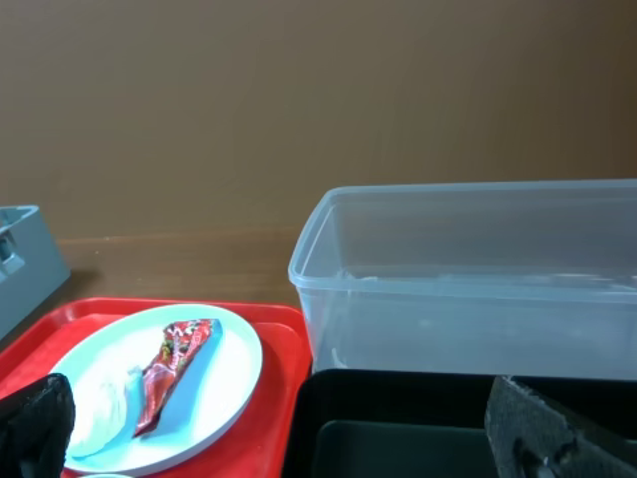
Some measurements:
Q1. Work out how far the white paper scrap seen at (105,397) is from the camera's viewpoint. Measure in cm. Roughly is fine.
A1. 32 centimeters

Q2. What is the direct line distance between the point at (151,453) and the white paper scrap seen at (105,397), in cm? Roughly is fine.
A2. 6 centimeters

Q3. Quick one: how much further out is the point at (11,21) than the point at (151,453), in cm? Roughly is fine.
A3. 24 centimeters

